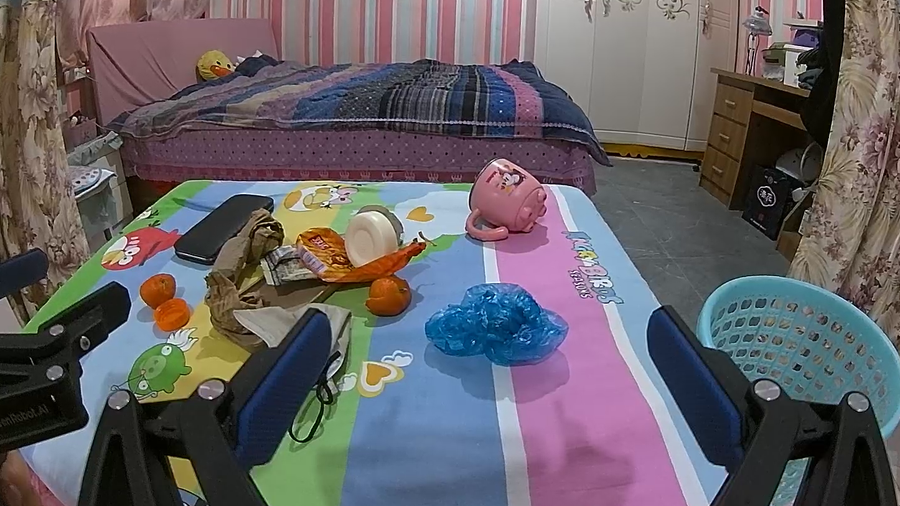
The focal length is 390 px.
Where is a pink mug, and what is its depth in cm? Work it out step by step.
Location: (508, 196)
Opposite edges: (484, 240), (525, 171)
Apparent size = sqrt((525 - 484)**2 + (240 - 171)**2) = 80 px
Real size ~ 9.4 cm
Distance from the camera = focal length * real size / apparent size = 390 * 9.4 / 80 = 45.8 cm
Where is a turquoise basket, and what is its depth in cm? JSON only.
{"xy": [795, 333], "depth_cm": 32.5}
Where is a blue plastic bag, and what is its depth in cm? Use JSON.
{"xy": [497, 320], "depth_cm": 26.3}
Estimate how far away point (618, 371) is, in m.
0.26
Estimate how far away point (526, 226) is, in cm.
45.3
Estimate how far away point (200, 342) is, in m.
0.24
